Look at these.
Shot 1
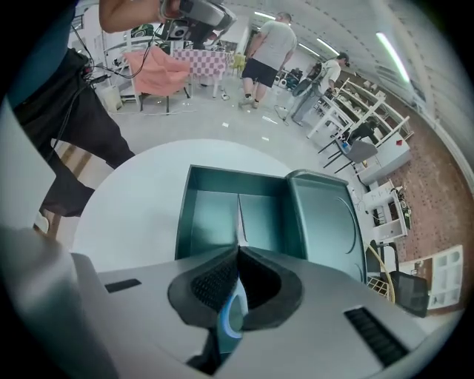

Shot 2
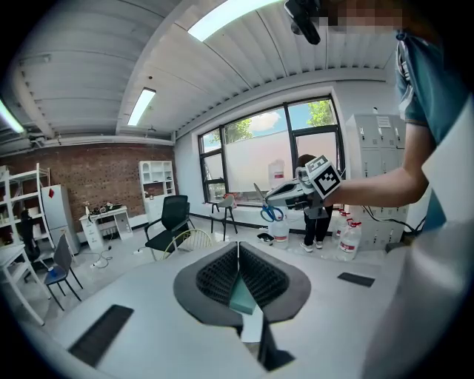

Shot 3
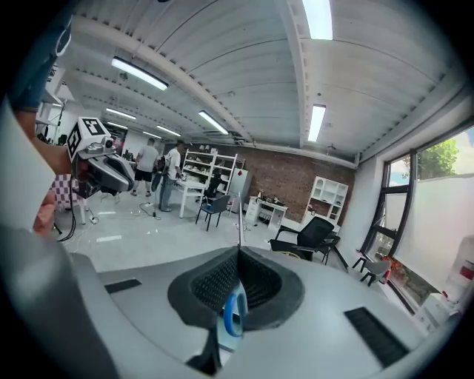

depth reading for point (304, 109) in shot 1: 6.1 feet
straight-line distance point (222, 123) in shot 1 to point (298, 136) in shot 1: 4.9 feet
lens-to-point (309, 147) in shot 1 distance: 6.1 feet
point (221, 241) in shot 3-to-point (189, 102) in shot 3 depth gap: 1.9 feet
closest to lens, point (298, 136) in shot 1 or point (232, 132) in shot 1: point (232, 132) in shot 1
